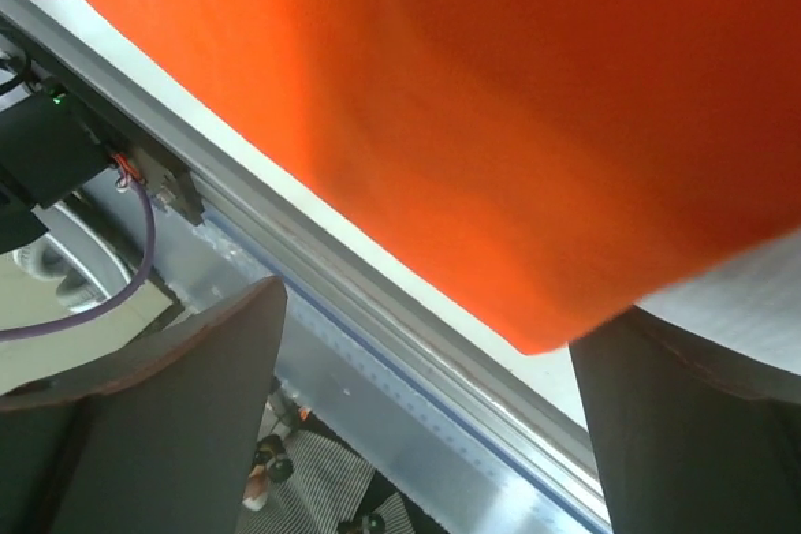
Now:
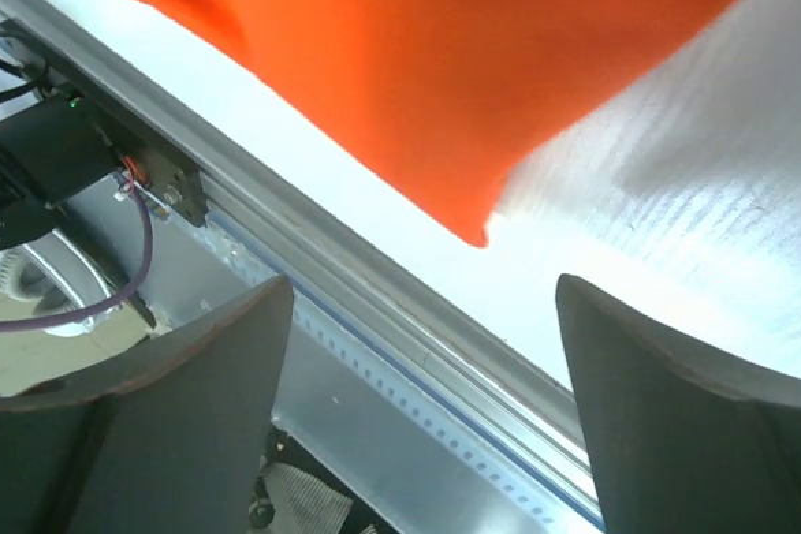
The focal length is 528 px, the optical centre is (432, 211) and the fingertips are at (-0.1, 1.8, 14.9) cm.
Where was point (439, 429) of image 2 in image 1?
[447, 435]
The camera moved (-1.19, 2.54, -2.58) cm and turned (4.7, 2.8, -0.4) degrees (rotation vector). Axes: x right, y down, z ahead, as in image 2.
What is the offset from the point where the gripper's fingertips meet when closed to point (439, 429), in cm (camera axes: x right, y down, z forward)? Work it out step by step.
Match in image 1: (447, 435)
Lens distortion: small
Without the rotation = (447, 435) rotated by (-4.7, -2.8, 0.4) degrees = (419, 488)
Parallax in y = 488 - 429 = 59 px
Pixels from centre = 488 - 211 = 277 px
Depth = (focal length · move down - pixels from centre · move ahead) / parallax = (528 · 2.54 - 277 · (-2.58)) / 59 = (1341.12 - (-714.66)) / 59 = 2055.78 / 59 = 34.8 cm
Right of the camera ≈ 0.4 cm
Down from the camera ≈ 14.6 cm
Offset = (right, down, depth) - fingertips = (0.4, 14.6, 34.8) - (-0.1, 1.8, 14.9) = (0.5, 12.8, 19.9) cm
Would the fingertips close on that exact spot? no
